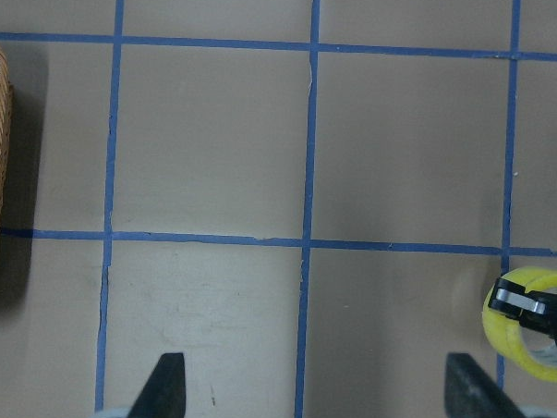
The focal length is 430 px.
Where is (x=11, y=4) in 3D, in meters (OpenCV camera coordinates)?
(-0.320, -0.245, 0.509)

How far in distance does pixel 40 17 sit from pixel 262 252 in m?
0.388

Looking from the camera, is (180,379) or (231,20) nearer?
(180,379)

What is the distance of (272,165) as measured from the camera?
1.673 ft

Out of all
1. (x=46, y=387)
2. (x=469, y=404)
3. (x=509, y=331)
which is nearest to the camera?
(x=469, y=404)

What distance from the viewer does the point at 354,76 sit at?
1.673 feet

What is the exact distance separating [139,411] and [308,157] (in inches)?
16.57

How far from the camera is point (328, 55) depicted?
510 millimetres

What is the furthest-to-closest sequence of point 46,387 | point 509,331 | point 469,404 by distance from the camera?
point 46,387, point 509,331, point 469,404

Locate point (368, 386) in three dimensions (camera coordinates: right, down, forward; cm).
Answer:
(10.7, 21.1, 50.8)

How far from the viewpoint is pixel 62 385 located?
0.507 meters

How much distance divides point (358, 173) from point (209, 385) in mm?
308

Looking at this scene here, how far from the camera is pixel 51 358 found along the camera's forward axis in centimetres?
50.7

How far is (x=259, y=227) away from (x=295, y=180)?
7.0cm

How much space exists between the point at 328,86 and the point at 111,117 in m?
0.261

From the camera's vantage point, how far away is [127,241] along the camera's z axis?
509 millimetres

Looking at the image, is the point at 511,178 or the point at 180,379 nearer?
the point at 180,379

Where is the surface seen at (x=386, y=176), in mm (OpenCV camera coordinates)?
(129, -39, 510)

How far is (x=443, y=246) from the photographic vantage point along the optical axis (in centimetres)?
51.0

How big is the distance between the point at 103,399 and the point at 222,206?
10.52 inches

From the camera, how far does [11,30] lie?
20.04 inches

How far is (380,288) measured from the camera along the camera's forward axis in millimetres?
509
